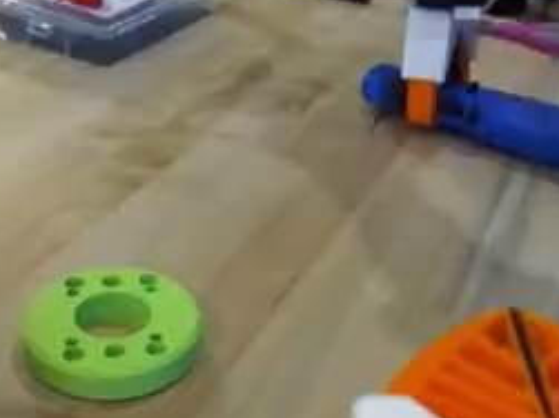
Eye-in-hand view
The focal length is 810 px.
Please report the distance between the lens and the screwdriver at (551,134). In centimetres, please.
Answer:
61.3
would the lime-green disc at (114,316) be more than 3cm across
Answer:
Yes.
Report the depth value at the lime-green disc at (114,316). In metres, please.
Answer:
0.426
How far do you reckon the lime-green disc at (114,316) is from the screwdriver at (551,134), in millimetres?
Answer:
366
